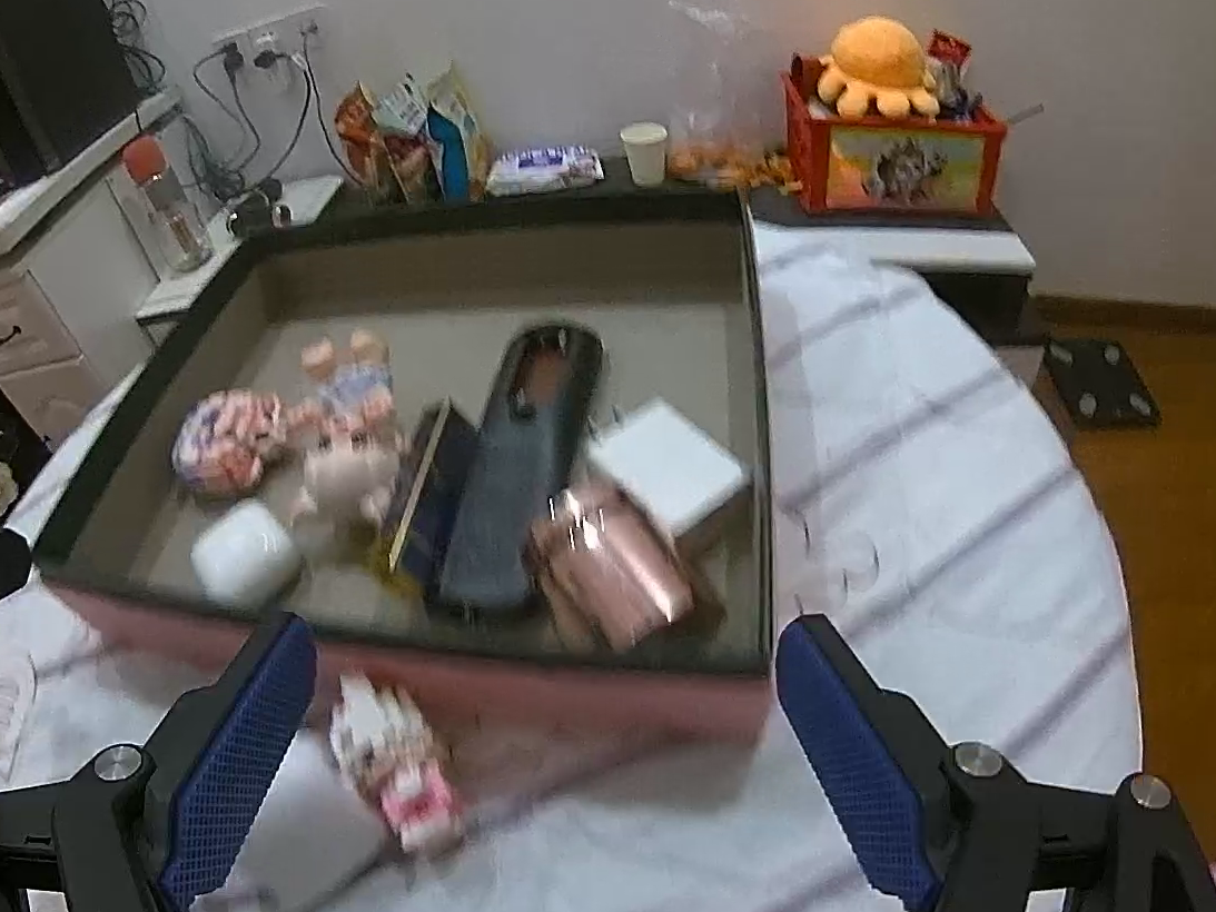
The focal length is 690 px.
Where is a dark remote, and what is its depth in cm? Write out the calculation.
Position in the image: (516, 462)
Opposite edges: (475, 457), (566, 482)
Apparent size = √((566 − 475)² + (482 − 457)²) = 94 px
Actual size ≈ 3.8 cm
Distance = focal length × actual size / apparent size = 690 × 3.8 / 94 = 27.9 cm
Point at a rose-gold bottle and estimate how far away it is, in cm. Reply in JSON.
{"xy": [619, 563], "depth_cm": 19.4}
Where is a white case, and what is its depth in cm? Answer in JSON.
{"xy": [241, 553], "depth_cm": 25.0}
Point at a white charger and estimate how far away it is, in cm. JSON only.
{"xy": [674, 466], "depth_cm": 23.9}
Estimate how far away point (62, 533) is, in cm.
24.2
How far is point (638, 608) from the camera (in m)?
0.183
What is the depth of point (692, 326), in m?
0.322
